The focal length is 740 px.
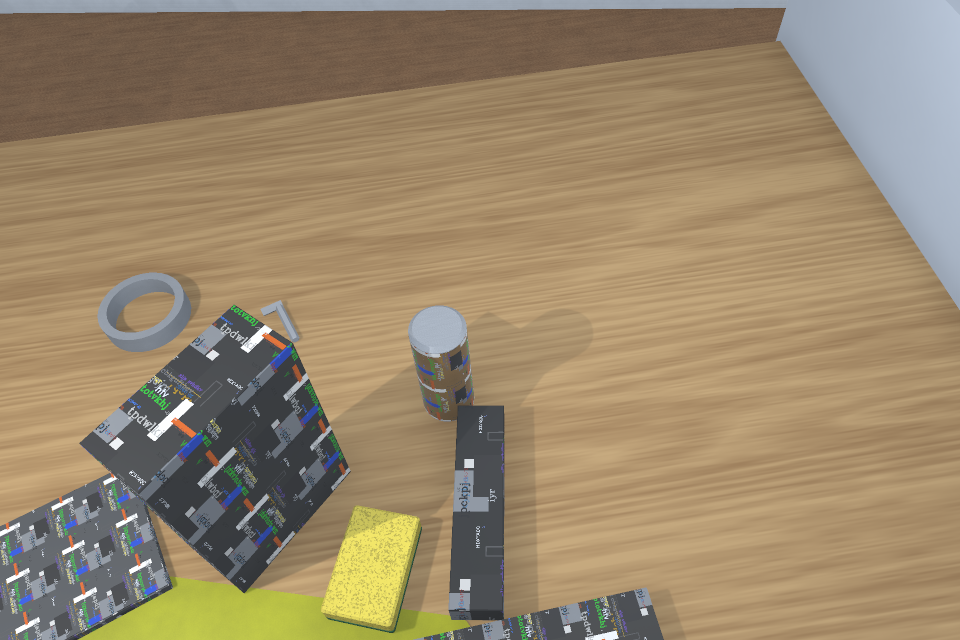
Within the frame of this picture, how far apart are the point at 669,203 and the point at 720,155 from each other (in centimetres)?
11.5

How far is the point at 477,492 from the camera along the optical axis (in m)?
0.67

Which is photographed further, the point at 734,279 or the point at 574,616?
the point at 734,279

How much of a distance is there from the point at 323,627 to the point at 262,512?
0.12 meters

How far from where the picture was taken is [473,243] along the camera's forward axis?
2.946 feet

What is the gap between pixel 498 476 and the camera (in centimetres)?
68.1

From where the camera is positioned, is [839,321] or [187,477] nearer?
[187,477]

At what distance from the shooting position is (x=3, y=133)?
2.33m

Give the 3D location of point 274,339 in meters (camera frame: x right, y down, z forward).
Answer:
(-0.152, 0.014, 0.546)

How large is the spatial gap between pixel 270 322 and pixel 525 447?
32.8 centimetres

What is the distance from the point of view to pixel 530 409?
76.0 cm

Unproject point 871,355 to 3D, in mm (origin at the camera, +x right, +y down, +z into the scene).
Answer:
(413, 37, 778)

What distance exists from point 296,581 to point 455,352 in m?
0.25

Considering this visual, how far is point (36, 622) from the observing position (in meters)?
0.65

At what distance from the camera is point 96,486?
0.72m

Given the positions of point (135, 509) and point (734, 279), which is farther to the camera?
point (734, 279)

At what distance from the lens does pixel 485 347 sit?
2.650 ft
